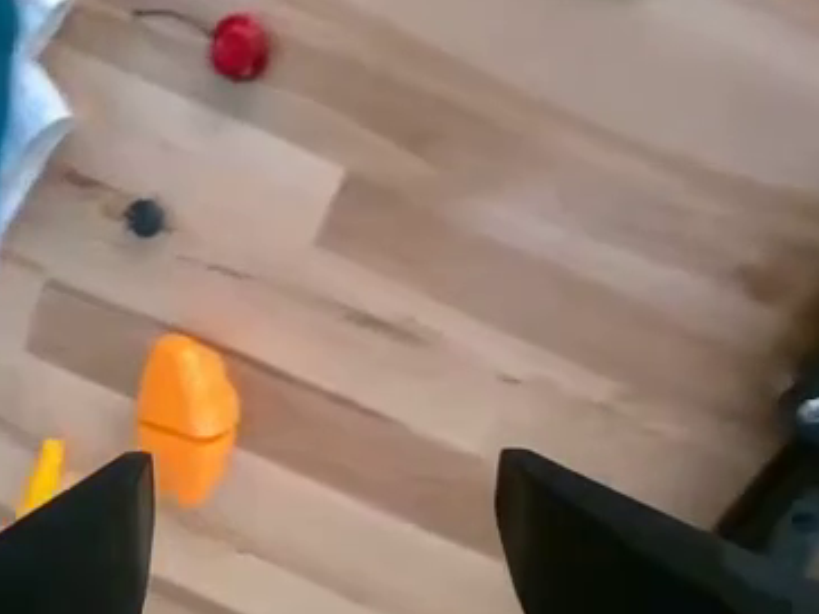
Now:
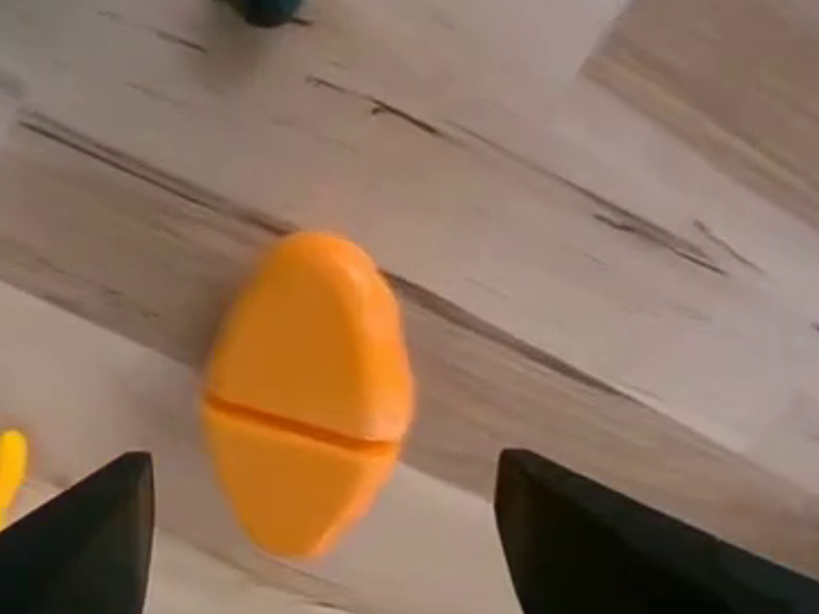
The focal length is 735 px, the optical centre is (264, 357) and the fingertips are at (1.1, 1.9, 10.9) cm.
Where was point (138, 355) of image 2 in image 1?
[109, 395]
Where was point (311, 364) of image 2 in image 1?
[170, 398]
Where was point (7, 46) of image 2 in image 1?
[37, 251]
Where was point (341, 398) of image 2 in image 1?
[182, 415]
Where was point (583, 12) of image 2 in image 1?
[307, 213]
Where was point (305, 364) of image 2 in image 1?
[167, 397]
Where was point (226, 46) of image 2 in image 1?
[135, 244]
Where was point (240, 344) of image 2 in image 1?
[144, 389]
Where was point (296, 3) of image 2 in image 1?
[158, 225]
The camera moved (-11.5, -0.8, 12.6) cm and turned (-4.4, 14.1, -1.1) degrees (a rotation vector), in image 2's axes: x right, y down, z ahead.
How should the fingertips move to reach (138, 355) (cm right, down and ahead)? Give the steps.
Same point in image 1: (109, 395)
Lens distortion: small
With the camera's turn undone = (109, 395) rotated by (4.4, -14.1, 1.1) degrees = (-95, 334)
Shift in x = -95 − 138 = -233 px
Pixels from centre = -95 − 264 = -359 px
Depth = (focal length × move right − pixels from centre × move ahead) ÷ shift = (735 × (-11.5) − (-359) × 12.6) ÷ (-233) = (-8452.5 − (-4523.4)) ÷ (-233) = -3929.1 ÷ (-233) = 16.9 cm
Right of the camera = (x − centre x) × depth ÷ focal length = (138 − 264) × 16.9 ÷ 735 = -2.9 cm
Down from the camera = (y − centre y) × depth ÷ focal length = (355 − 357) × 16.9 ÷ 735 = 0.0 cm
Offset = (right, down, depth) − fingertips = (-2.9, 0.0, 16.9) − (1.1, 1.9, 10.9) = (-4.0, -1.9, 6.0) cm
Would the fingertips close on that exact spot? no
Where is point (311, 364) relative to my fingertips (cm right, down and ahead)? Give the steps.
Same point in image 1: (170, 398)
Lens distortion: small
With the camera's turn undone = (170, 398) rotated by (4.4, -14.1, 1.1) degrees = (-24, 338)
Shift in x = -24 − 311 = -335 px
Pixels from centre = -24 − 264 = -288 px
Depth = (focal length × move right − pixels from centre × move ahead) ÷ shift = (735 × (-11.5) − (-288) × 12.6) ÷ (-335) = (-8452.5 − (-3628.8)) ÷ (-335) = -4823.7 ÷ (-335) = 14.4 cm
Right of the camera = (x − centre x) × depth ÷ focal length = (311 − 264) × 14.4 ÷ 735 = 0.9 cm
Down from the camera = (y − centre y) × depth ÷ focal length = (364 − 357) × 14.4 ÷ 735 = 0.1 cm
Offset = (right, down, depth) − fingertips = (0.9, 0.1, 14.4) − (1.1, 1.9, 10.9) = (-0.2, -1.8, 3.5) cm
Would the fingertips close on that exact spot? no
